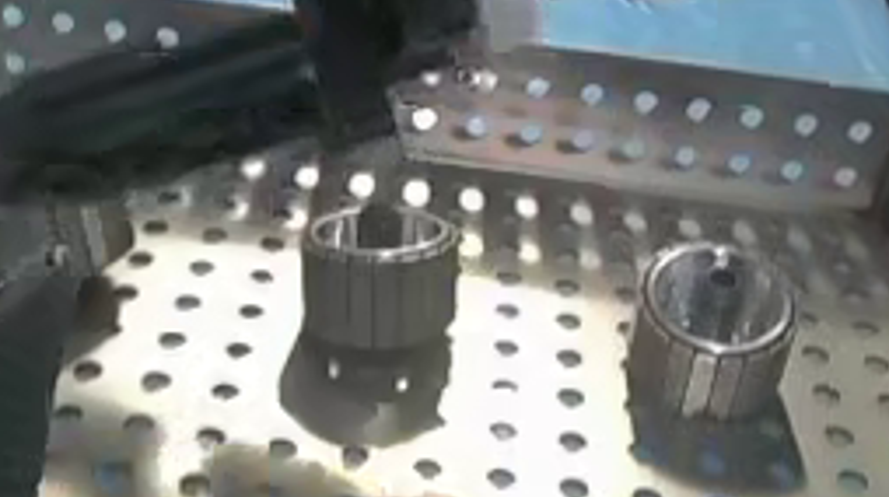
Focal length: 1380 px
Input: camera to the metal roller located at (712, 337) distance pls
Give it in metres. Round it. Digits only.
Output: 0.30
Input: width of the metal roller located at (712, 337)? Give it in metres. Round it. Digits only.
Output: 0.03
